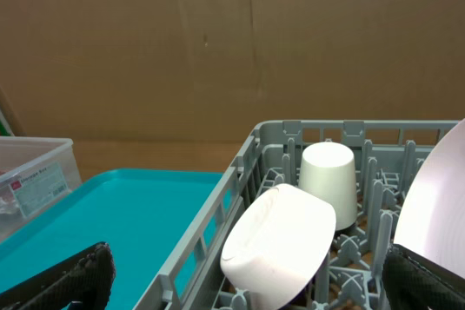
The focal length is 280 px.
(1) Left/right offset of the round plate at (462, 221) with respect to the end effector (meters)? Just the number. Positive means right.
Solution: +0.170
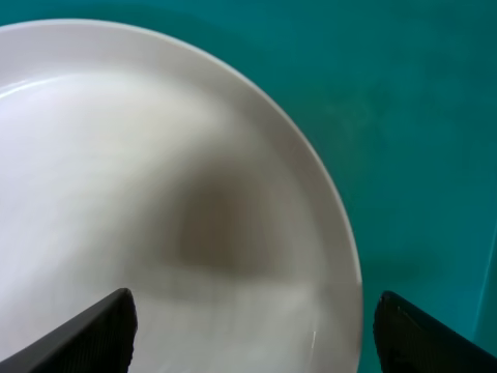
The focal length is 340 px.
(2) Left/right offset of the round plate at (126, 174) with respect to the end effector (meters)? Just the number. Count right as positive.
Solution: -0.047
